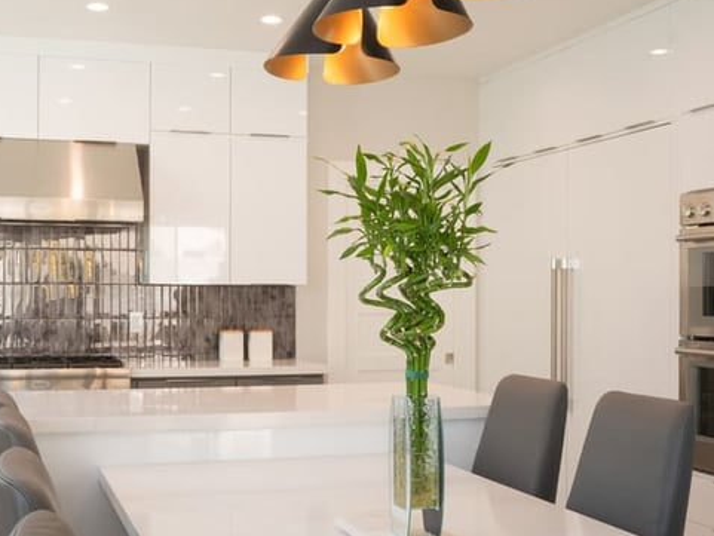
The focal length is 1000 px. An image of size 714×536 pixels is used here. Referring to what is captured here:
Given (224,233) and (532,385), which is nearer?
(532,385)

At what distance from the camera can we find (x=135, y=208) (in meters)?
5.24

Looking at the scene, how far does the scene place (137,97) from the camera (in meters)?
5.36

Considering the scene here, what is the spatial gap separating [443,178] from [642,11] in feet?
10.8

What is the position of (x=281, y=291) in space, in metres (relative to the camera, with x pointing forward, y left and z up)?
(5.96, 0.46, -0.14)

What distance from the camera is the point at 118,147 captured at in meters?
5.28

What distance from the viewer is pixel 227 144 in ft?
18.1

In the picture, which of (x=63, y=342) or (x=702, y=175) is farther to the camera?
(x=63, y=342)

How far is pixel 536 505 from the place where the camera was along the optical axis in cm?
237

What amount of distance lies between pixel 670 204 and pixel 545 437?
211 centimetres

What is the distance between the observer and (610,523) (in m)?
2.48

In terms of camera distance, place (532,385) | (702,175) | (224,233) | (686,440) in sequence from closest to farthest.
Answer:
(686,440)
(532,385)
(702,175)
(224,233)

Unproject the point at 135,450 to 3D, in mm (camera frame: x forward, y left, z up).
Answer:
(2867, 645, -532)

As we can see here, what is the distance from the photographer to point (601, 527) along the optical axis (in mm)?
2153

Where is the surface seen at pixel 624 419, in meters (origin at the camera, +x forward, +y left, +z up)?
(2.53, -0.67, -0.38)

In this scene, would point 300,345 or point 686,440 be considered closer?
point 686,440

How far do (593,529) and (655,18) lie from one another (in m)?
3.12

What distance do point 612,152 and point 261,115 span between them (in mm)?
1924

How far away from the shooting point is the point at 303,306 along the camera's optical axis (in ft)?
19.7

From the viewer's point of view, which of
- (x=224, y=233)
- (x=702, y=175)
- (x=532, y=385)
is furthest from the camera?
(x=224, y=233)

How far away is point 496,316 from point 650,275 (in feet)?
4.79

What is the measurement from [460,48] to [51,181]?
7.51 ft

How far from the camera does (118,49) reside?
17.4 ft
